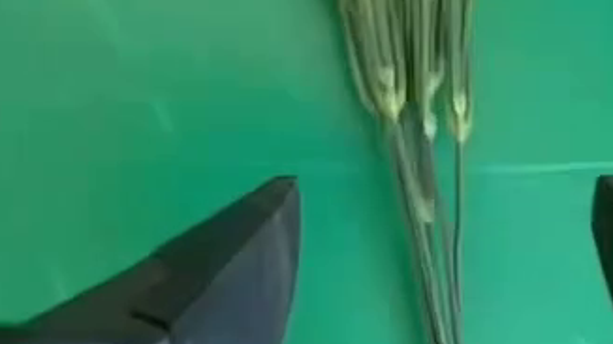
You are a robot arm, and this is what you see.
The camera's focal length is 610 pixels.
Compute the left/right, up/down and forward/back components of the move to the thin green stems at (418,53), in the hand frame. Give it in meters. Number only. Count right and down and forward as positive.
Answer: -0.002, -0.011, +0.065
